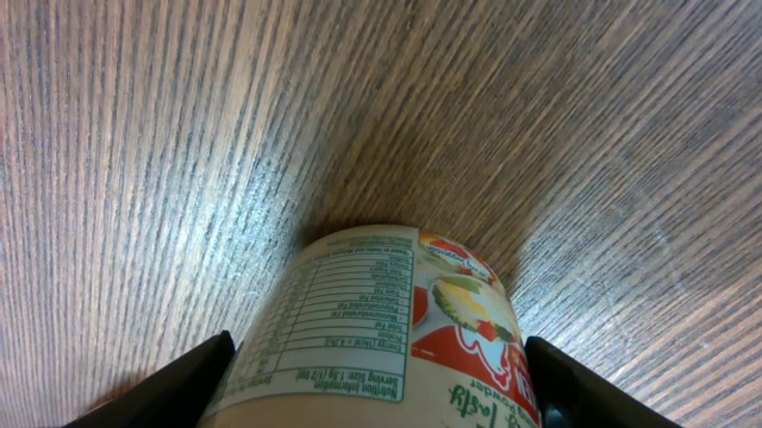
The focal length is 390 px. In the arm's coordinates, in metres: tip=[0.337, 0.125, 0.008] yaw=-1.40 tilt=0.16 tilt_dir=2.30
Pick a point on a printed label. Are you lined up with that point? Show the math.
Printed label: pixel (381, 315)
Going straight down, the gripper lands at: (386, 298)
Gap right in the image ≈ 0.003 m
Gap up in the image ≈ 0.026 m (measured in the arm's xy plane; from this camera angle, the point appears below the landing spot)
Image right, in the arm's axes = (cos(yaw), sin(yaw)) = (cos(-1.40), sin(-1.40)) = (0.170, -0.985)
Image up, in the arm's axes = (-sin(yaw), cos(yaw)) = (0.985, 0.170)
Move = gap right × image right + gap up × image up = 0.003 × (0.170, -0.985) + 0.026 × (0.985, 0.170) = (0.026, 0.001) m
New position = tip + move = (0.337, 0.125) + (0.026, 0.001) = (0.363, 0.126) m
Length of the move = √(0.026² + 0.001²) = 0.026 m
Lined up (within 0.02 m)? 0.026 ≥ 0.02, so no
